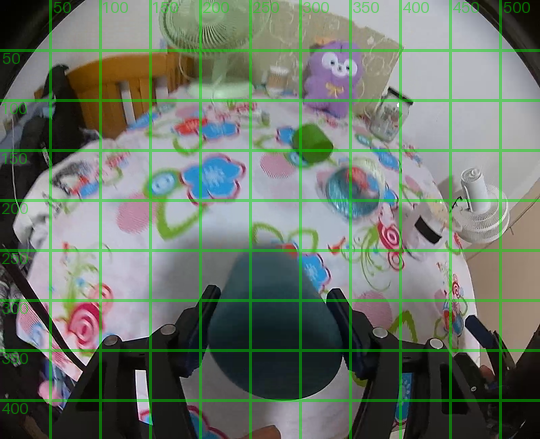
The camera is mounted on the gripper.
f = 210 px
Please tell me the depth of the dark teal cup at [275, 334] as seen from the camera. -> 6.9cm
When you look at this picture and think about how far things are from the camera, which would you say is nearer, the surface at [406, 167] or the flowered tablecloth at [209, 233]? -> the flowered tablecloth at [209, 233]
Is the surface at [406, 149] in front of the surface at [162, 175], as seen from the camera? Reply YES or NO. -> NO
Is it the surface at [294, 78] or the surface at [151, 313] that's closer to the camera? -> the surface at [151, 313]
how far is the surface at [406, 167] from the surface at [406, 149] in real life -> 13.1cm
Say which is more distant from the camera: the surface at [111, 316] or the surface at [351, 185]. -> the surface at [351, 185]
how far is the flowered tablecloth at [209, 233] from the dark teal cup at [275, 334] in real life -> 16.1cm
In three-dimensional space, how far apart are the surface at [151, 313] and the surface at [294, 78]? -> 62.4cm
